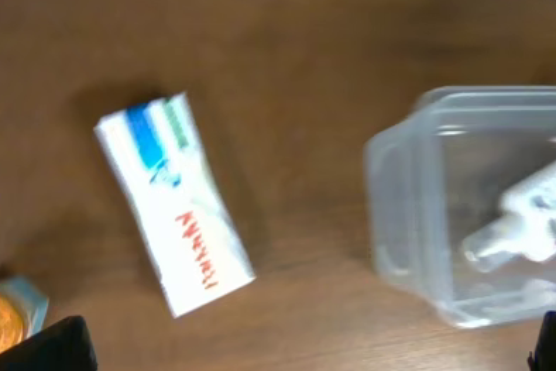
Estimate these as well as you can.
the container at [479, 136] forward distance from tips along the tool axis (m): 0.278
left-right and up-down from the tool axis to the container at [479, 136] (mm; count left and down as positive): (-131, 61)
